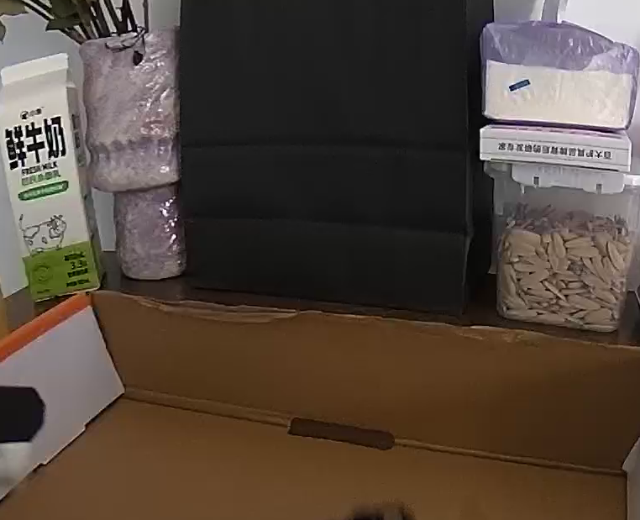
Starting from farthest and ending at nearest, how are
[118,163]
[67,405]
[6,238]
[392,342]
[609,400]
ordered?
[6,238] → [118,163] → [67,405] → [392,342] → [609,400]

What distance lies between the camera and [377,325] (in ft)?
0.961

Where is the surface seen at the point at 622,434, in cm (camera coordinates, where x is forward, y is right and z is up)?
(25.7, 14.0, -7.7)

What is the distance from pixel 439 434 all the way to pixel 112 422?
189 mm

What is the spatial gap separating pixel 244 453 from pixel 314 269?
0.225 m

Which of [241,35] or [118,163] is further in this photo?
[118,163]

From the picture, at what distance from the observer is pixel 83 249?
1.881 ft

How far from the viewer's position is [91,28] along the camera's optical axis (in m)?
0.531

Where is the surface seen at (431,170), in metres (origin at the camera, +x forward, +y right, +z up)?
(0.446, 0.078, 0.066)

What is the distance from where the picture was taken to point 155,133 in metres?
0.545

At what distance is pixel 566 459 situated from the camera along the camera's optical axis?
27.2cm

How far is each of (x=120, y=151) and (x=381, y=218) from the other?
0.825 ft

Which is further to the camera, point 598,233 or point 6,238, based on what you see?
point 6,238

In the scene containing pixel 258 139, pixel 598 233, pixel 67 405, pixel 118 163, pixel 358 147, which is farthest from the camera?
pixel 118 163

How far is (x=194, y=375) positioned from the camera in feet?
1.141

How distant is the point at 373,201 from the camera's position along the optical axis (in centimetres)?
47.5

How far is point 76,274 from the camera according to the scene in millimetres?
577

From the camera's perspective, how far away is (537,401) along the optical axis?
0.271m

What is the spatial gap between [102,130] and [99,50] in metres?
0.075

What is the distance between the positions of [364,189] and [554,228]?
14.5 cm

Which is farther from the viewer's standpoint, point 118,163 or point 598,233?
point 118,163

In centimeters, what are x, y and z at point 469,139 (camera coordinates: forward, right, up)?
(42.6, 10.1, 8.7)

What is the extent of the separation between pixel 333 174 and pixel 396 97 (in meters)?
0.080
